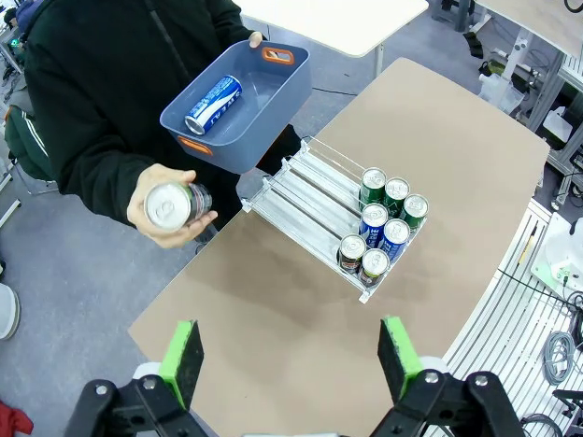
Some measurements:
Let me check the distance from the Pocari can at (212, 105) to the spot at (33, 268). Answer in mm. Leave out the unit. 2124
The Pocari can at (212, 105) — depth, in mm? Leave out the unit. 626
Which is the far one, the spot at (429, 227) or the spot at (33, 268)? spot at (33, 268)
